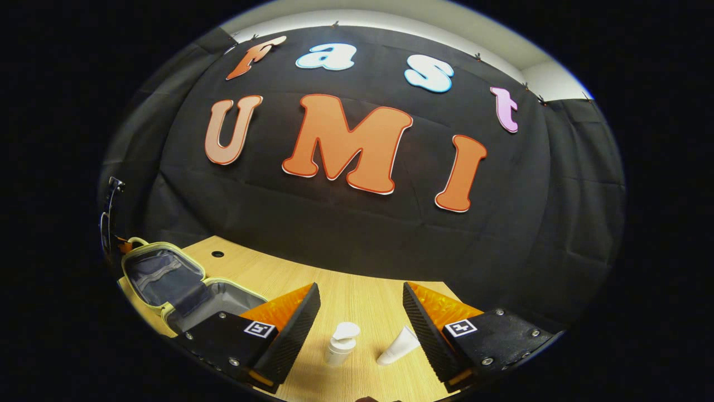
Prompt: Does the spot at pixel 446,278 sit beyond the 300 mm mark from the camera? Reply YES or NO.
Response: YES

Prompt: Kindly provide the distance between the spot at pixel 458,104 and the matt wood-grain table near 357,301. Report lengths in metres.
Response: Roughly 0.865 m.

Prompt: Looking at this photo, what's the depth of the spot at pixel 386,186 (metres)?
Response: That's 0.543 m.

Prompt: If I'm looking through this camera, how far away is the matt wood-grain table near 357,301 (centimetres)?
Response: 50.6 cm.

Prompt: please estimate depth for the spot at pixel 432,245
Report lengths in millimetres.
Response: It's about 615 mm away.

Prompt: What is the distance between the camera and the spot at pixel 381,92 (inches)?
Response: 18.9 in.

